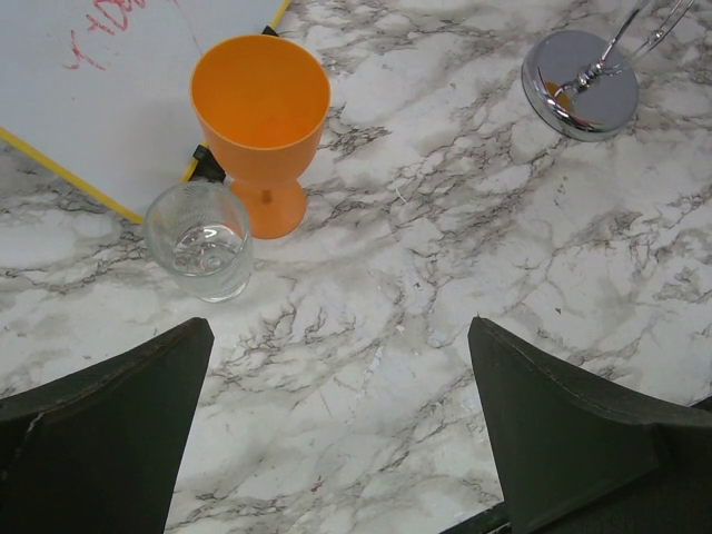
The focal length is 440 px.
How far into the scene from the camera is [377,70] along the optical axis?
0.487 metres

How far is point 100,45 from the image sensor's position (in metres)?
0.313

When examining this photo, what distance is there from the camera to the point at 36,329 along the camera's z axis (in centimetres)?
35.6

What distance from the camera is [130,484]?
0.317ft

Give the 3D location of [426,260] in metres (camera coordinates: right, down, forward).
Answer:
(0.067, -0.012, 0.437)

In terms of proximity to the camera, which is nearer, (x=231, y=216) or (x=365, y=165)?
(x=231, y=216)

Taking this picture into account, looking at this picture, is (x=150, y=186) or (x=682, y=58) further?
(x=682, y=58)

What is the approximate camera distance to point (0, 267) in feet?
1.190

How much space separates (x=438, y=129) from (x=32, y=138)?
369 mm

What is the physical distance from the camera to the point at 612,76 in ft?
1.725

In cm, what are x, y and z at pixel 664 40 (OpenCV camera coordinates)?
(41.8, -31.8, 59.1)

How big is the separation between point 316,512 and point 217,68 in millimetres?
344

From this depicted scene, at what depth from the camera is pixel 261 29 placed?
17.11 inches

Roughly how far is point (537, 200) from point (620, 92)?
18.6cm

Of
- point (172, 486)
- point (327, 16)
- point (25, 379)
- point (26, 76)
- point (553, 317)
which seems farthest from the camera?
point (327, 16)

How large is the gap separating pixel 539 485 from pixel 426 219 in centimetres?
37.1

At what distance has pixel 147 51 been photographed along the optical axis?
34.2 centimetres

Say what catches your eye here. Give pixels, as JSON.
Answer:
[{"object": "clear tumbler", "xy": [203, 237]}]
